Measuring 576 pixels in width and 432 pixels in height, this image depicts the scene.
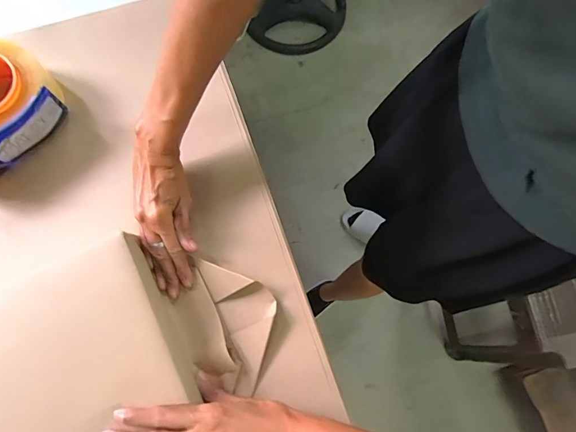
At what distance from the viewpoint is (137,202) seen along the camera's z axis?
38.7 cm

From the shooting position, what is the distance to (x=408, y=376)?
120.4 cm

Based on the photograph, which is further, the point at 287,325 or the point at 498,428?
the point at 498,428

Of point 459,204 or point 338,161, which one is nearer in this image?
point 459,204

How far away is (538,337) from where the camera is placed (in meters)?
0.852

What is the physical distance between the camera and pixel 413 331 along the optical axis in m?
1.258

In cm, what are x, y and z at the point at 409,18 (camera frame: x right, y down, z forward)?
(50.1, -81.3, 153.0)

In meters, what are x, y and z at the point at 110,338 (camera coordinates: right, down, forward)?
(-0.170, 0.117, 0.350)

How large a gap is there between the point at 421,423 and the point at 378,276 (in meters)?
0.709

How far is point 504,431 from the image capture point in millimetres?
1100

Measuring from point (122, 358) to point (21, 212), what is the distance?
0.225m

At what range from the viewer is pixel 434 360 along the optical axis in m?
1.226

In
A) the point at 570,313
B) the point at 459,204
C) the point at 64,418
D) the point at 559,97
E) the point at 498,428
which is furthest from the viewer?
the point at 498,428

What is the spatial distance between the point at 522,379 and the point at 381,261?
87.1cm

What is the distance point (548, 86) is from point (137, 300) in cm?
37.3

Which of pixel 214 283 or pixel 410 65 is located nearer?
pixel 214 283

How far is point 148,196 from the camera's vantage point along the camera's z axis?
0.379 m

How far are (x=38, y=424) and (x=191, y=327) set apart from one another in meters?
0.154

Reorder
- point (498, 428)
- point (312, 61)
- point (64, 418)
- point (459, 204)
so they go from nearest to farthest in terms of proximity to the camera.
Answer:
point (64, 418) < point (459, 204) < point (498, 428) < point (312, 61)

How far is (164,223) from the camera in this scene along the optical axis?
1.262 ft

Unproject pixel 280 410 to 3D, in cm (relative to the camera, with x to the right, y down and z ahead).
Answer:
(-0.7, 18.1, 34.4)

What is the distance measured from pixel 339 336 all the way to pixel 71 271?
0.999m

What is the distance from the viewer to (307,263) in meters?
1.269
